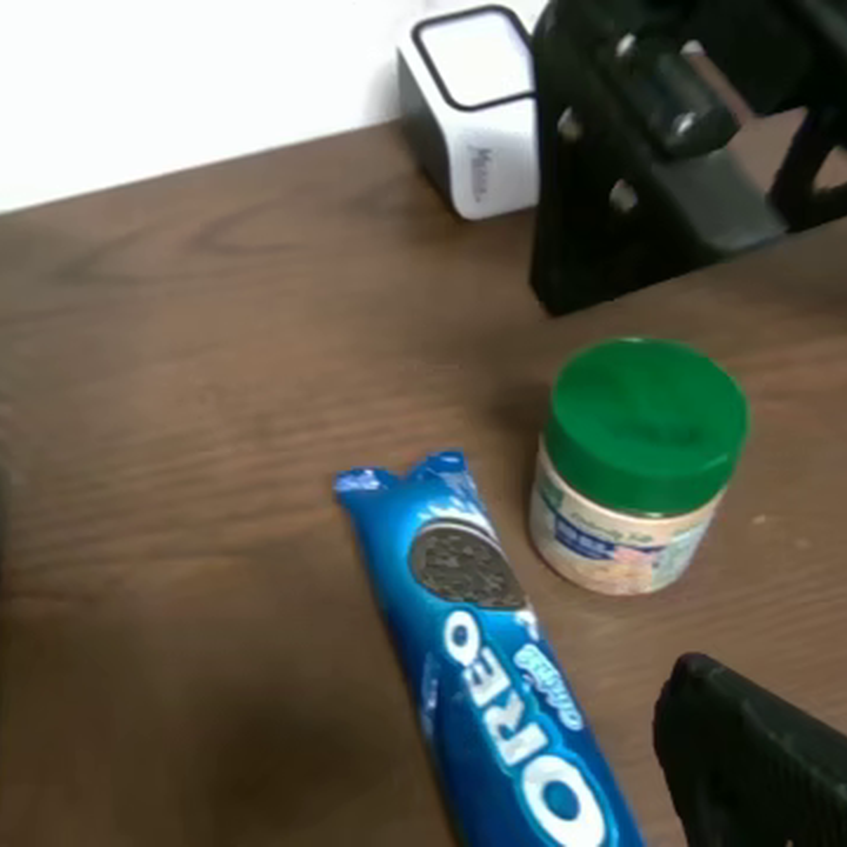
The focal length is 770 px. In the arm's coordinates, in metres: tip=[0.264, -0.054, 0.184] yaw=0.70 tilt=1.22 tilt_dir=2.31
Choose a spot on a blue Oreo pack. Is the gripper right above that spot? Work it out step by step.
Blue Oreo pack: pixel (518, 763)
Going straight down, the gripper lands: below the picture
Error right in the picture: about 0.050 m
Error up in the picture: about 0.048 m
Picture right, in the arm's axes = (cos(yaw), sin(yaw)) = (cos(0.70), sin(0.70)) = (0.765, 0.644)
Picture up, in the arm's axes = (-sin(yaw), cos(yaw)) = (-0.644, 0.765)
Move = error right * picture right + error up * picture up = 0.050 * (0.765, 0.644) + 0.048 * (-0.644, 0.765) = (0.007, 0.069) m
Target = tip + move = (0.264, -0.054) + (0.007, 0.069) = (0.271, 0.015) m
Distance to move = sqrt(0.007^2 + 0.069^2) = 0.069 m
Lined up (within 0.02 m)? 0.069 >= 0.02, so no
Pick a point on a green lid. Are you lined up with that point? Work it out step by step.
Green lid: pixel (645, 434)
Going straight down, the gripper lands: below the picture
Error right in the picture: about 0.100 m
Error up in the picture: about 0.133 m
Picture right, in the arm's axes = (cos(yaw), sin(yaw)) = (cos(0.70), sin(0.70)) = (0.765, 0.644)
Picture up, in the arm's axes = (-sin(yaw), cos(yaw)) = (-0.644, 0.765)
Move = error right * picture right + error up * picture up = 0.100 * (0.765, 0.644) + 0.133 * (-0.644, 0.765) = (-0.009, 0.166) m
Target = tip + move = (0.264, -0.054) + (-0.009, 0.166) = (0.255, 0.112) m
Distance to move = sqrt((-0.009)^2 + 0.166^2) = 0.166 m
Lined up (within 0.02 m)? 0.166 >= 0.02, so no
